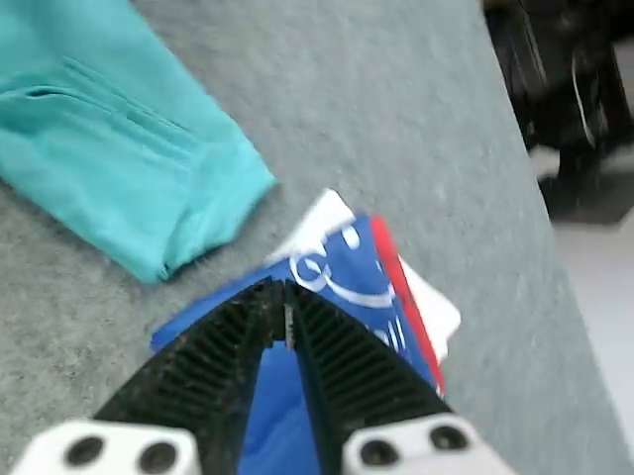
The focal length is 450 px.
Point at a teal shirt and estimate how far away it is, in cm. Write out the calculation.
Position in the image: (117, 143)
Opposite edges: (29, 197), (180, 63)
Size in pixels = sqrt((180 - 29)^2 + (197 - 63)^2) = 202 px
True size: about 12.1 cm
Depth = focal length * true size / size in pixels = 450 * 12.1 / 202 = 27.0 cm
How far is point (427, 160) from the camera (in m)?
0.376
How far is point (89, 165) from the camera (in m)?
0.273
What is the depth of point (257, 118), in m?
0.315
